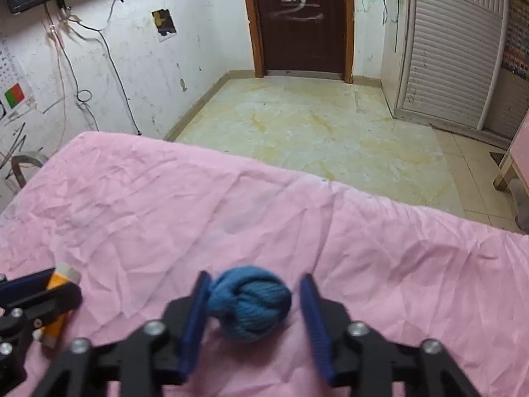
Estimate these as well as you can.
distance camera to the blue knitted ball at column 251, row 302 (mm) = 99
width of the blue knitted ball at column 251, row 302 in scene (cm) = 3
